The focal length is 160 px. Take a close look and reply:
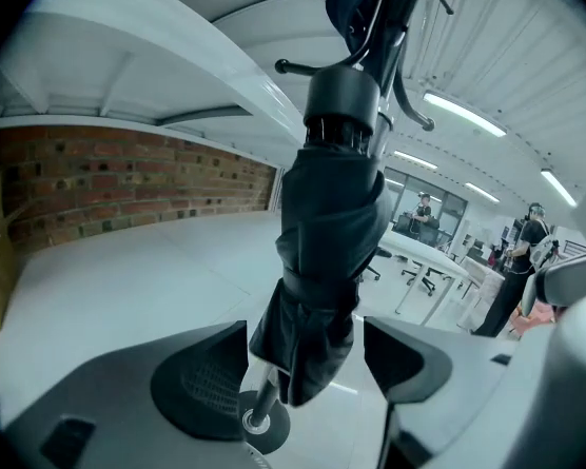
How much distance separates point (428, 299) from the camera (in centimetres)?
169.8

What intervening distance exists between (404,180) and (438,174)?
108.9 centimetres

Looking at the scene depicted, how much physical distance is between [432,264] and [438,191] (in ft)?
15.438

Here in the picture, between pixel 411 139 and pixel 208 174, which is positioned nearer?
pixel 208 174

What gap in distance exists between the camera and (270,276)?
51.2 cm

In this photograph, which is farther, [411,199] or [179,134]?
[411,199]

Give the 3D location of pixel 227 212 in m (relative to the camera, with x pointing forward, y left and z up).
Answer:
(1.083, 0.461, 0.157)

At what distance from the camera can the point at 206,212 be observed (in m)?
0.923

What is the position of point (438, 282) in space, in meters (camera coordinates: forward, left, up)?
(2.305, -2.840, -0.927)

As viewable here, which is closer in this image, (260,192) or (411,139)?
(260,192)

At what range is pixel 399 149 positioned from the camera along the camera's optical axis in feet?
11.272

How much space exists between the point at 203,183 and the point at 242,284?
2.283 feet

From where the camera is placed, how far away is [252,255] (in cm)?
61.0

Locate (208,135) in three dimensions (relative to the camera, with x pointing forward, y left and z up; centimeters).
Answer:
(59.2, 36.7, 42.5)

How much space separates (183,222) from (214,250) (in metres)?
0.329

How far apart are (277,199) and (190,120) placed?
1.109m

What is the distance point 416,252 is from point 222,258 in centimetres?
104.7

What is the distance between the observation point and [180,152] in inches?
25.45

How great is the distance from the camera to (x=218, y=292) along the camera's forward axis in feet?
1.237

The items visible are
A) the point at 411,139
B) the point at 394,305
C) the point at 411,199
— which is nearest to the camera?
the point at 394,305

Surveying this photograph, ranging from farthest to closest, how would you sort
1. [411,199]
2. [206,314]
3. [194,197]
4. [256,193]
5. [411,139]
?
[411,199]
[411,139]
[256,193]
[194,197]
[206,314]

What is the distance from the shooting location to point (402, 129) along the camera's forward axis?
273.3cm

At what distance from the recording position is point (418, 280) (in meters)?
1.208
